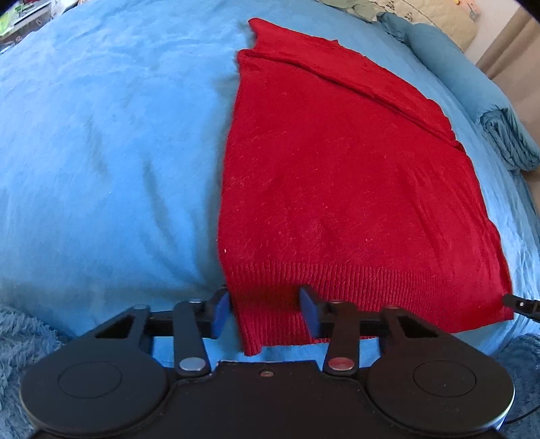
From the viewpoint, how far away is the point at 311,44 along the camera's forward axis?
0.366 metres

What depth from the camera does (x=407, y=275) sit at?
17.6cm

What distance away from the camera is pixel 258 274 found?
5.74 inches

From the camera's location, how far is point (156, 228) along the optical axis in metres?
0.137

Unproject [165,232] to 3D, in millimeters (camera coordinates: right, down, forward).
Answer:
(-60, 1, 140)

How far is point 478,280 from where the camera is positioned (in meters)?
0.207

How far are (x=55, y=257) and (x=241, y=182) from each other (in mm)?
136

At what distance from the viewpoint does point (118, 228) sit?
12.9 cm

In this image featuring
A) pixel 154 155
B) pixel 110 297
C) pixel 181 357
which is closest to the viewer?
pixel 181 357

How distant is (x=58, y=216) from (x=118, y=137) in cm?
7.1

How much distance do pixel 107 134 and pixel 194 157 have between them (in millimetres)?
72

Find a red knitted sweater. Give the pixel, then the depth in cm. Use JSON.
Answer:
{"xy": [338, 189], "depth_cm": 19.9}

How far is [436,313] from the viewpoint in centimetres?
17.7

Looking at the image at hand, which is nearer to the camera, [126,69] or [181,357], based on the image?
[181,357]

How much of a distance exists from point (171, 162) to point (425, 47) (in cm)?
127.9

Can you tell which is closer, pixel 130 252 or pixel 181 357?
pixel 181 357

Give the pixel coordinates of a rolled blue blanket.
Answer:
[473,95]

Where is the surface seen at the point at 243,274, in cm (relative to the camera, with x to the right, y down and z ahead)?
(-1.4, 2.6, 14.5)

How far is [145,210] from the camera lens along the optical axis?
0.139 metres
